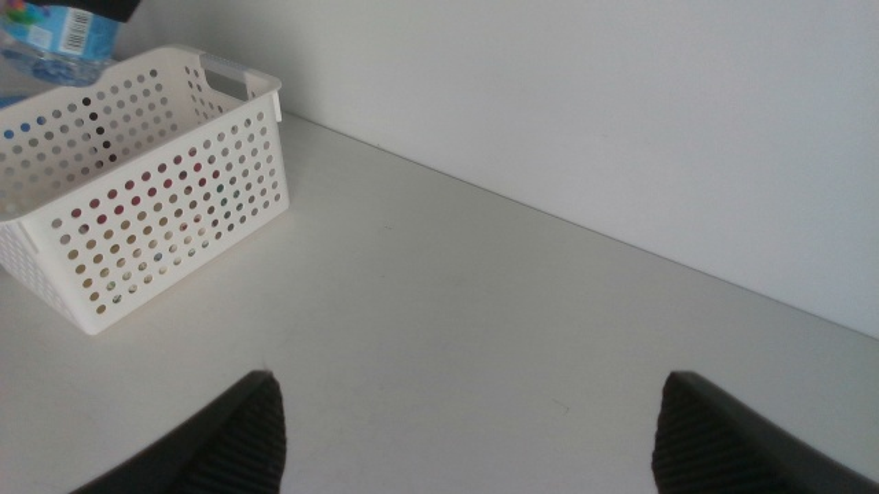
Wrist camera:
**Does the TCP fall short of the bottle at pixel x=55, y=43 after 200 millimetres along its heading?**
yes

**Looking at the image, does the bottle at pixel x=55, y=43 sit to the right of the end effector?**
no

